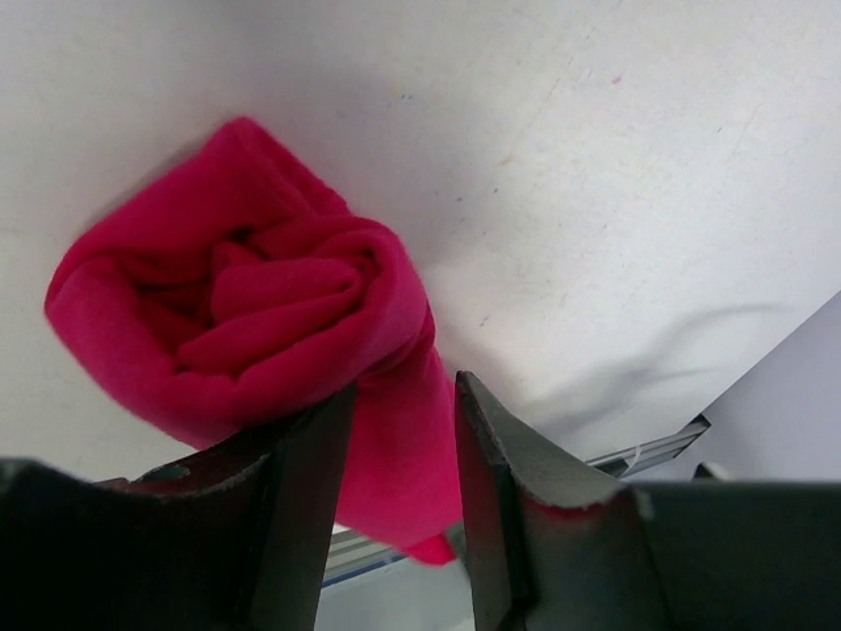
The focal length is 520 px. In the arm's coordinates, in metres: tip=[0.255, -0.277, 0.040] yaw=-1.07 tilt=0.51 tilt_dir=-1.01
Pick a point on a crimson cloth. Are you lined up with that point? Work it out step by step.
Crimson cloth: at (231, 296)
Where the gripper would land: (398, 380)
Error right in the picture ≈ -0.035 m
Error up in the picture ≈ 0.041 m
Picture right, in the arm's axes = (cos(yaw), sin(yaw)) = (cos(-1.07), sin(-1.07)) = (0.480, -0.877)
Picture up, in the arm's axes = (-sin(yaw), cos(yaw)) = (0.877, 0.480)
Move = error right * picture right + error up * picture up = -0.035 * (0.480, -0.877) + 0.041 * (0.877, 0.480) = (0.019, 0.050) m
Goal = tip + move = (0.255, -0.277) + (0.019, 0.050) = (0.274, -0.227) m
Length of the move = sqrt(0.019^2 + 0.050^2) = 0.053 m
Lined up (within 0.02 m)? 0.053 >= 0.02, so no
